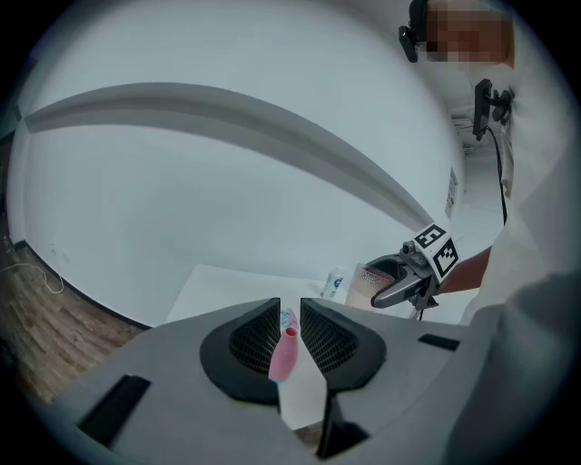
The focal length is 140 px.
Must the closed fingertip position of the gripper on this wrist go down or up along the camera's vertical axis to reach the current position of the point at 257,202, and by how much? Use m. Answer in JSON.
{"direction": "up", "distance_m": 0.203}

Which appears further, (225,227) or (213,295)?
(225,227)

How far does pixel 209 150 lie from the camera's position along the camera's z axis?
1.706 feet

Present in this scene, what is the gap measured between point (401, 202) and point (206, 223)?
4.383 ft

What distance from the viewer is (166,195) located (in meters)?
0.507

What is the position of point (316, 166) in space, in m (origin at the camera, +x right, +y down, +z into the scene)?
(0.132, -0.353, 0.675)

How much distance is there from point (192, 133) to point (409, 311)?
2809mm

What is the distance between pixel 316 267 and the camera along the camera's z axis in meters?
0.821

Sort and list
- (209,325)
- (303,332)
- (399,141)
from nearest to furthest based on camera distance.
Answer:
(209,325) → (303,332) → (399,141)

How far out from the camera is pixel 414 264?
0.203 m

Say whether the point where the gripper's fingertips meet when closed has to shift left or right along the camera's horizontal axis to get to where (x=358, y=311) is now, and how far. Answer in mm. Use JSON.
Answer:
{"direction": "right", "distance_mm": 38}

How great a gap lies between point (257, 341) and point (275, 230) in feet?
2.058

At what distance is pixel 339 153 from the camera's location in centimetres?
63.4

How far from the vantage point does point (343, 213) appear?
2.582 ft

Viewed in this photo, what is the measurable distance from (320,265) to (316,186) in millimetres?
472

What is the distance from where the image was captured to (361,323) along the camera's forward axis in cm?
6.3

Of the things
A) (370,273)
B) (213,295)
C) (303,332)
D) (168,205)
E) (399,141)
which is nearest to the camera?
(303,332)

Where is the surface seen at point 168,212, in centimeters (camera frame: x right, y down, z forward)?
(-59.4, -10.2, 52.7)

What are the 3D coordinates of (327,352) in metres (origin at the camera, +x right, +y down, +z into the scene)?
(0.023, 0.078, 0.071)

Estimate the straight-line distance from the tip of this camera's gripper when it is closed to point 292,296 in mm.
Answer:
557

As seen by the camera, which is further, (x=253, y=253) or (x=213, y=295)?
(x=253, y=253)

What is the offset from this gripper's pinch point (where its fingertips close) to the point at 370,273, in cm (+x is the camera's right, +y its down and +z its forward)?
(13.9, 2.2, 11.7)

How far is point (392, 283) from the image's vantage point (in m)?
0.199

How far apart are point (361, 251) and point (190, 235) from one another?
105.0 centimetres

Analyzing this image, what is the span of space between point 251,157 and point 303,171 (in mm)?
268

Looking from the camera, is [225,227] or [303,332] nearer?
[303,332]

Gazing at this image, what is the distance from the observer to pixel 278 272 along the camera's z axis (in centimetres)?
75.6
